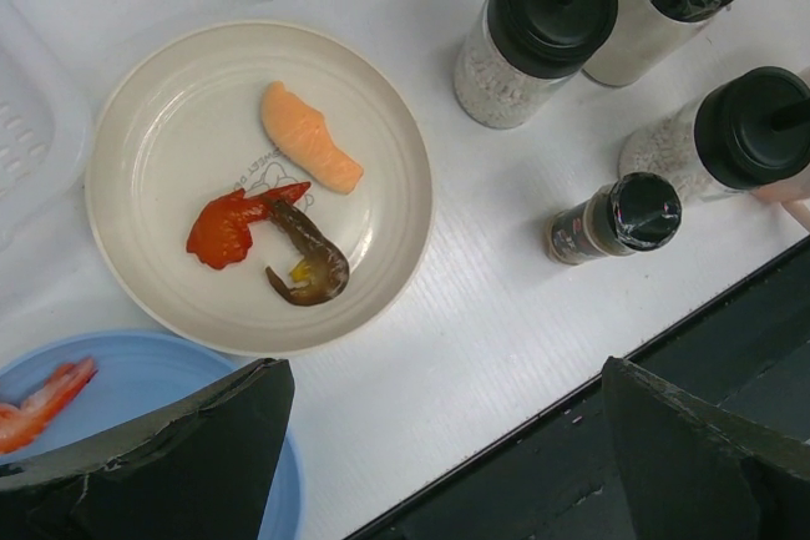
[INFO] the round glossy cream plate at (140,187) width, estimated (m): 0.20
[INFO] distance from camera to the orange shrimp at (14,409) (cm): 30
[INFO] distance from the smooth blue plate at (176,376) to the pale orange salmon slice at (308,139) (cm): 16
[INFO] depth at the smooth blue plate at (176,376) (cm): 33
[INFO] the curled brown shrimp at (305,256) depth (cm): 33
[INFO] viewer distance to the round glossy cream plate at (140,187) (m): 0.32
